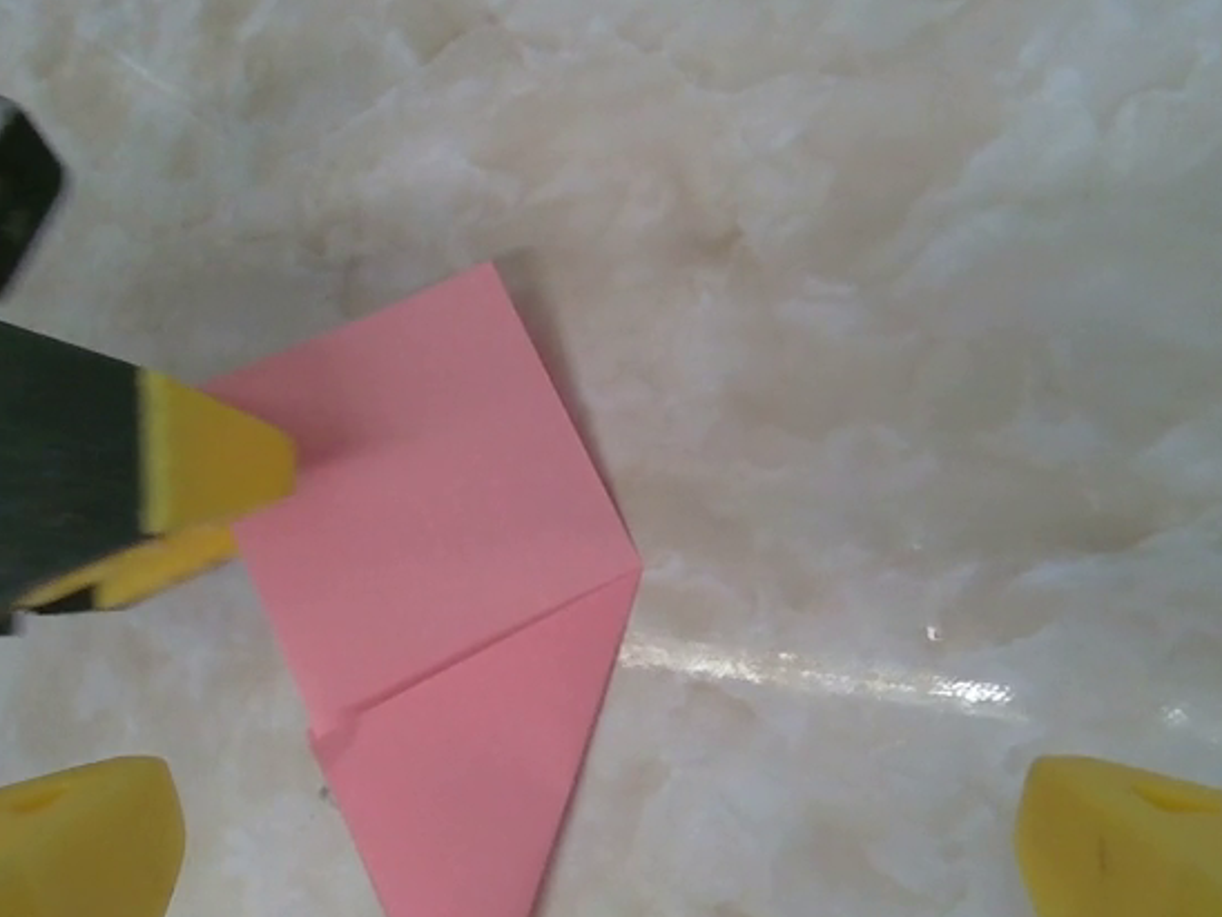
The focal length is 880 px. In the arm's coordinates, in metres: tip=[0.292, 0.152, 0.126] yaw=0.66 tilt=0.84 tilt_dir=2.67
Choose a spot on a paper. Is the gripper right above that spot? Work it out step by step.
Paper: pixel (451, 639)
Spot straight below the gripper: (825, 760)
Gap right in the image ≈ -0.095 m
Gap up in the image ≈ 0.031 m
Image right, in the arm's axes = (cos(yaw), sin(yaw)) = (cos(0.66), sin(0.66)) = (0.790, 0.613)
Image up, in the arm's axes = (-sin(yaw), cos(yaw)) = (-0.613, 0.790)
Move = gap right × image right + gap up × image up = -0.095 × (0.790, 0.613) + 0.031 × (-0.613, 0.790) = (-0.094, -0.034) m
Target = tip + move = (0.292, 0.152) + (-0.094, -0.034) = (0.198, 0.118) m
Length of the move = √((-0.094)² + (-0.034)²) = 0.100 m
Lined up (within 0.02 m)? 0.100 ≥ 0.02, so no
